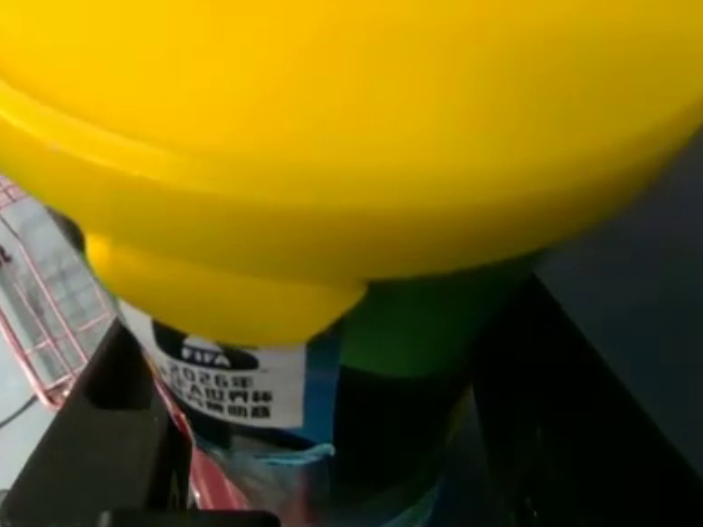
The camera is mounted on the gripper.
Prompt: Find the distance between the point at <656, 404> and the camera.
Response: Somewhere near 24.0 centimeters.

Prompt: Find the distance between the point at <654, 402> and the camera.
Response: Somewhere near 24.0 centimeters.

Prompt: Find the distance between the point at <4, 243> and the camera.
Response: Somewhere near 128.6 centimeters.

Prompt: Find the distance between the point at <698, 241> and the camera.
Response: Somewhere near 28.2 centimeters.

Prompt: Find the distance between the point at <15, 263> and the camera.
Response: Somewhere near 126.4 centimeters.

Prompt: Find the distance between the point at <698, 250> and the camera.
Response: Somewhere near 28.0 centimeters.

